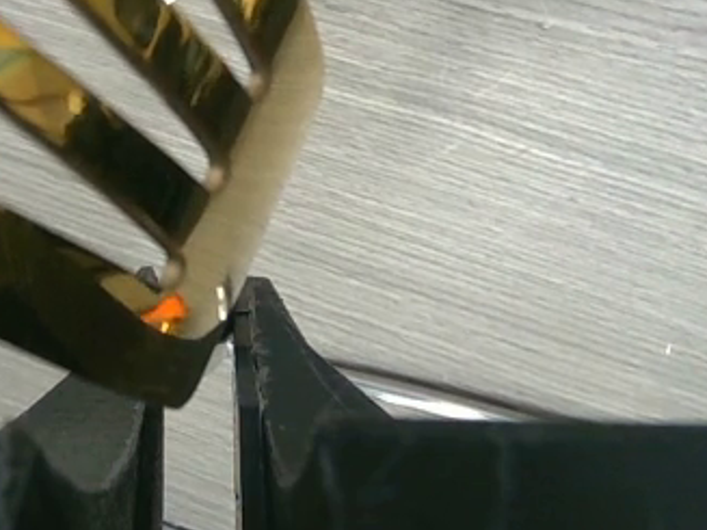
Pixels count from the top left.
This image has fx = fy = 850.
Given the point at x=379, y=53 and the point at x=57, y=208, the farther one from the lens is the point at x=57, y=208.
Between the point at x=321, y=111 and the point at x=364, y=334, the greater distance from the camera belongs to the point at x=364, y=334.
Of the point at x=405, y=55 and the point at x=589, y=362, the camera is farther from the point at x=589, y=362.
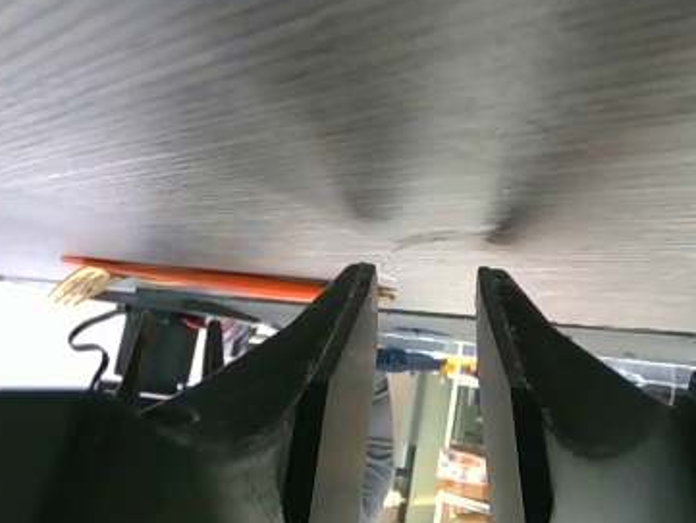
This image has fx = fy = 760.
Given the point at x=602, y=217 and the point at x=10, y=47, the farther one from the lens is the point at x=602, y=217.
Between the point at x=27, y=319 and the point at x=160, y=381, the greater distance from the camera belongs to the point at x=27, y=319.
Of the point at x=386, y=174 and the point at x=249, y=230, the camera is farther from the point at x=249, y=230.
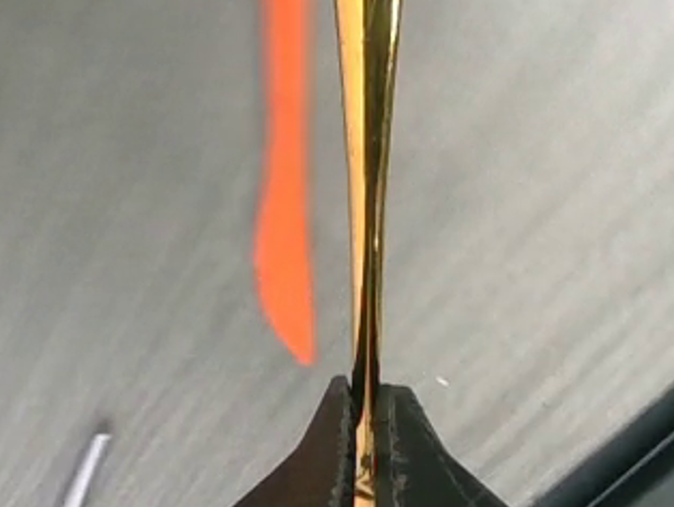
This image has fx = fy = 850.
Between the point at x=323, y=52 and the point at x=606, y=407, the greater distance from the camera belongs to the point at x=606, y=407.
